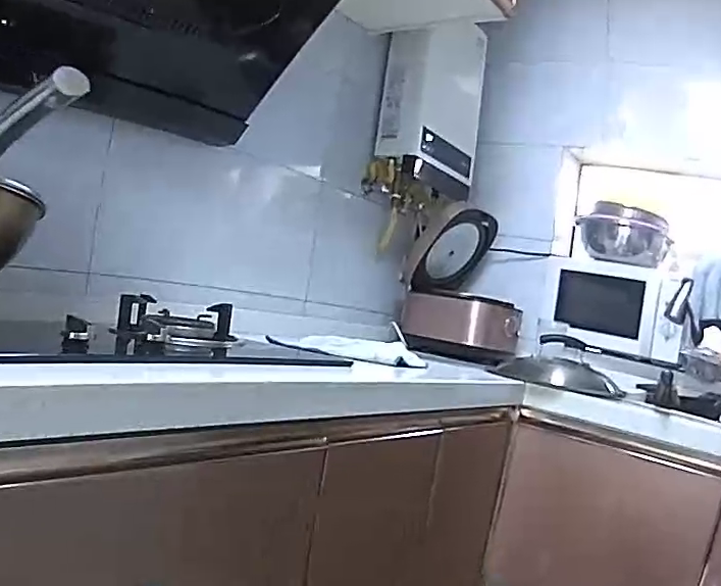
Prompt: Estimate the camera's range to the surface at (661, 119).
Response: 5.4 ft.

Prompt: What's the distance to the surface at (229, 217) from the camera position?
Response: 4.3 ft.

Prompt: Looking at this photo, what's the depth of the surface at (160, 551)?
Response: 1.8 ft.

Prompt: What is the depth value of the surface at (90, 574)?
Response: 1.5 ft.

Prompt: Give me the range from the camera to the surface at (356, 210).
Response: 5.4 ft.

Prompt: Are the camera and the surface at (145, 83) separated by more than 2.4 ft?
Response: Yes.

